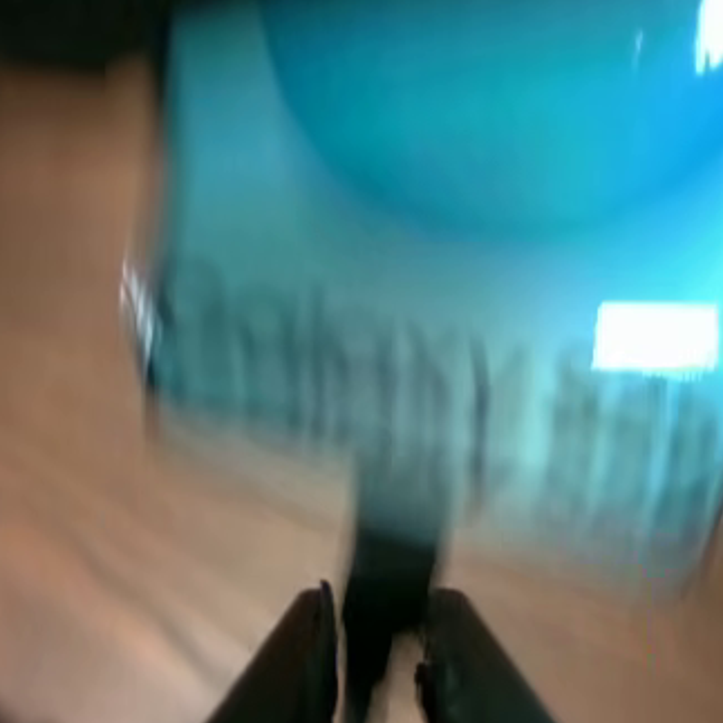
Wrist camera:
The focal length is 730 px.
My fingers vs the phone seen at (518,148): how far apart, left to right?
Right by 0.5 in
